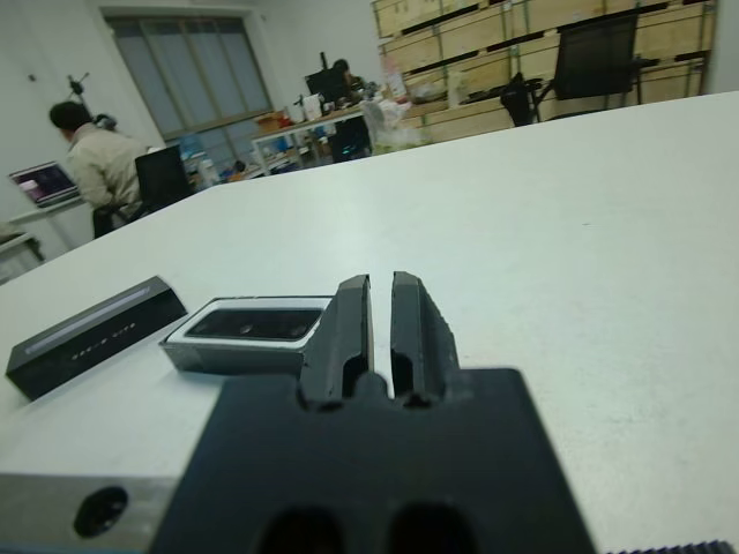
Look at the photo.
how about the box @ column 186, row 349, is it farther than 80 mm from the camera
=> yes
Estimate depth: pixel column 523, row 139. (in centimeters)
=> approx. 49.3 cm
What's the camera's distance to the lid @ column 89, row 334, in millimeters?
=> approx. 235 mm
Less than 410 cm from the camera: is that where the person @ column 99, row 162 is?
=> yes
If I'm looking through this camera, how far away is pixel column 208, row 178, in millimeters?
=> approx. 3239 mm
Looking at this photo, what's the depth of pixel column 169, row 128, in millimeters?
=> approx. 3724 mm
